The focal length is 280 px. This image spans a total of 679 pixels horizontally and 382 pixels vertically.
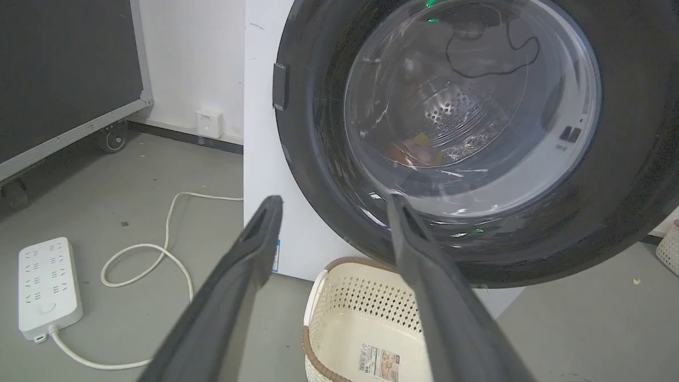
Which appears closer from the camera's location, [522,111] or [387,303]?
[522,111]

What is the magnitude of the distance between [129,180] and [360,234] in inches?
33.92

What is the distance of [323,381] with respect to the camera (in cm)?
41.2

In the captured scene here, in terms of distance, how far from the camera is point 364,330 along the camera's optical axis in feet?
2.005

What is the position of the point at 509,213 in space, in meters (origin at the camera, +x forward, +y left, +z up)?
(0.420, -0.258, -0.035)

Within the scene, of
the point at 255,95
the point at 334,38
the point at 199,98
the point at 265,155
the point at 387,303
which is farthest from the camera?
the point at 199,98

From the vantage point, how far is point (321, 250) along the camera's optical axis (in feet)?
1.962

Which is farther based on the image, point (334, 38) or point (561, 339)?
point (561, 339)

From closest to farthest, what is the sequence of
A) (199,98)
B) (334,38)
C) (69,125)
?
(334,38)
(69,125)
(199,98)

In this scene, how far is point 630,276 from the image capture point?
2.982ft

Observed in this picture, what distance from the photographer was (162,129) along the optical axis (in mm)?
1143

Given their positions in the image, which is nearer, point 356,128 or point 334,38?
point 334,38

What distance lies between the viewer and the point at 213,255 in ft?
2.319

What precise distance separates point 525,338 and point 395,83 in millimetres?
687

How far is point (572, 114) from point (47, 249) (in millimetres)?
1050

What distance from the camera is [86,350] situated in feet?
1.598

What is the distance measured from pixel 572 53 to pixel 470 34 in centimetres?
12.6

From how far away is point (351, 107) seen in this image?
43.4 cm

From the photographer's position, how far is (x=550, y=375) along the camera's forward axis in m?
0.599

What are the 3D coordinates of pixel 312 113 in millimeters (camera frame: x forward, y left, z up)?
(407, 41, 115)

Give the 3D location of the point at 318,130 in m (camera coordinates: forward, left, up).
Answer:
(0.420, 0.032, 0.091)

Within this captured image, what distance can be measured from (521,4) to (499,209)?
0.278 m

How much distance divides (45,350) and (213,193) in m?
0.541
